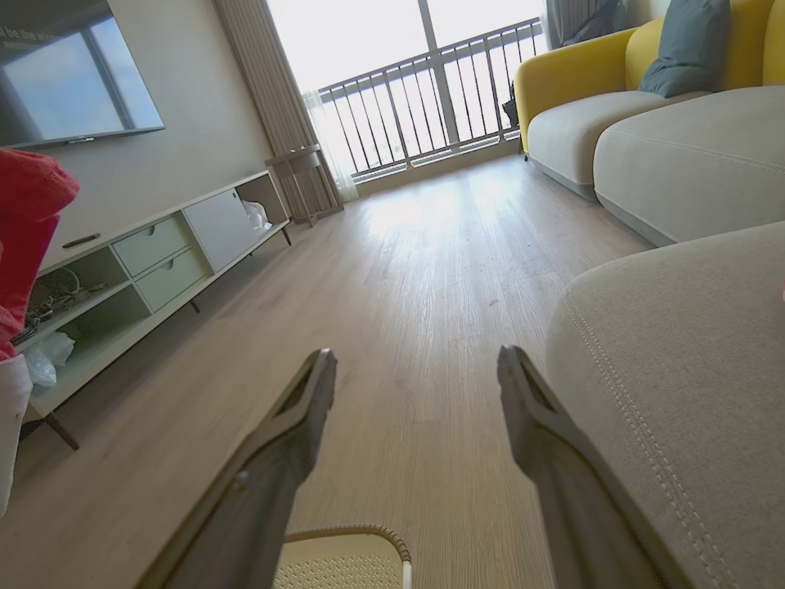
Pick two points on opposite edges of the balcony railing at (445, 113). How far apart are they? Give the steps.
Physical span ≈ 77.4 cm
Edge pixels: (426, 53), (457, 151)
Span in the image = √((457 − 426)² + (151 − 53)²) = 103 px
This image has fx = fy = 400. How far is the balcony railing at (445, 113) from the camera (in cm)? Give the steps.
Distance from the camera = focal length × physical span / span in the image = 400 × 77.4 / 103 = 300.6 cm
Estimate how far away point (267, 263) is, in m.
2.342
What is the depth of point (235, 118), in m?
2.781
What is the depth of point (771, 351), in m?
0.271
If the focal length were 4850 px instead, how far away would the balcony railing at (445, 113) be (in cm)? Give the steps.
Distance from the camera = focal length × physical span / span in the image = 4850 × 77.4 / 103 = 3644.6 cm
